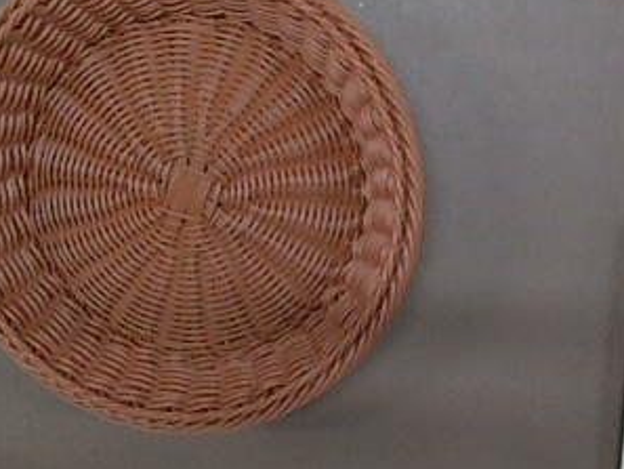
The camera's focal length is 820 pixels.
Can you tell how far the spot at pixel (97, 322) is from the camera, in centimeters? 55.2
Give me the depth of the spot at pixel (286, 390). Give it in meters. 0.500
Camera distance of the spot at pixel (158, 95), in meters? 0.522
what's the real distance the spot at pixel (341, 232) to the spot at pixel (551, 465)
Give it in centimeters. 21.9
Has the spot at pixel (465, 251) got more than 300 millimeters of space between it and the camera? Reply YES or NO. YES.
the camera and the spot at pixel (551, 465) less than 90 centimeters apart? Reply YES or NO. YES.
